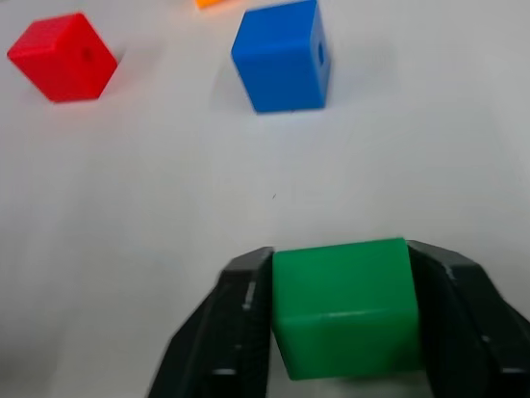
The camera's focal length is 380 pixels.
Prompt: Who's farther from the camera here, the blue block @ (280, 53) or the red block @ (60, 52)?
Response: It's the red block.

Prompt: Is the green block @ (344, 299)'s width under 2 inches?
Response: Yes.

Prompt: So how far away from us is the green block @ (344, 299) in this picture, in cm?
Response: Somewhere near 7.7 centimetres.

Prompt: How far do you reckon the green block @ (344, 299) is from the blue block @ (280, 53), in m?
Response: About 0.097 metres apart.

